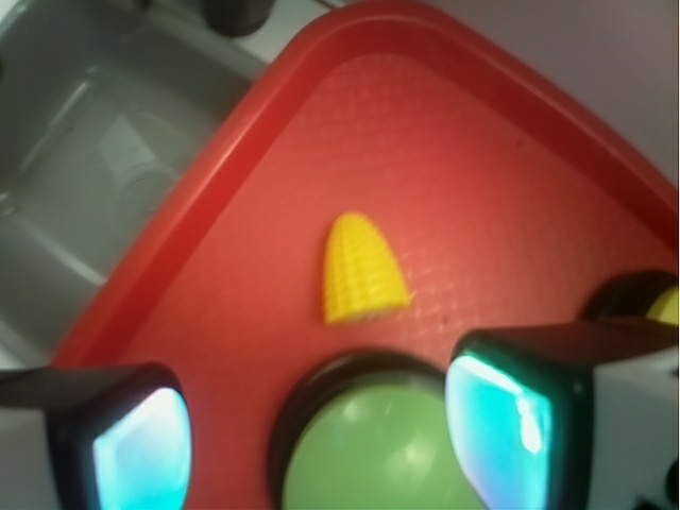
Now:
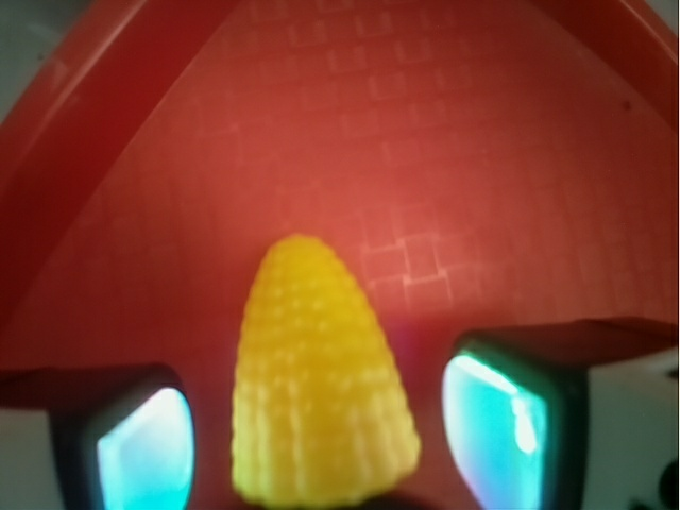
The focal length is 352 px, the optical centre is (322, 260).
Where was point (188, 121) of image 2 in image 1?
[286, 161]
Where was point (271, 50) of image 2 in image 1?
[327, 124]
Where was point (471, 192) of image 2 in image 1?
[433, 195]
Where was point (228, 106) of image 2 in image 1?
[307, 153]
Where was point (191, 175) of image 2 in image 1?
[289, 189]
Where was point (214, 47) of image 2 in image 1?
[296, 122]
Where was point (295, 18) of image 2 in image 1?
[339, 106]
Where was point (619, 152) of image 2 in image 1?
[516, 171]
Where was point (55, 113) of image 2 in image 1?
[229, 156]
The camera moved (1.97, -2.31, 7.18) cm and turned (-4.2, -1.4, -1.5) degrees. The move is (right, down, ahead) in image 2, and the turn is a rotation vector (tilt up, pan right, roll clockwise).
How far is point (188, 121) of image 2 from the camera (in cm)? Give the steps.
In image 1: (286, 161)
Lens distortion: small
Corrected for the turn = (286, 161) rotated by (4.2, 1.4, 1.5) degrees = (297, 132)
Parallax in x = 297 - 188 = 109 px
Pixels from centre = 297 - 322 = -25 px
Depth = (focal length * move right - pixels from centre * move ahead) / parallax = (352 * 1.97 - (-25) * 7.18) / 109 = (693.44 - (-179.5)) / 109 = 872.94 / 109 = 8.0 cm
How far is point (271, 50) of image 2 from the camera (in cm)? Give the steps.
In image 1: (327, 124)
Lens distortion: small
Corrected for the turn = (327, 124) rotated by (4.2, 1.4, 1.5) degrees = (340, 94)
Parallax in x = 340 - 271 = 69 px
Pixels from centre = 340 - 322 = 18 px
Depth = (focal length * move right - pixels from centre * move ahead) / parallax = (352 * 1.97 - 18 * 7.18) / 69 = (693.44 - 129.24) / 69 = 564.2 / 69 = 8.2 cm
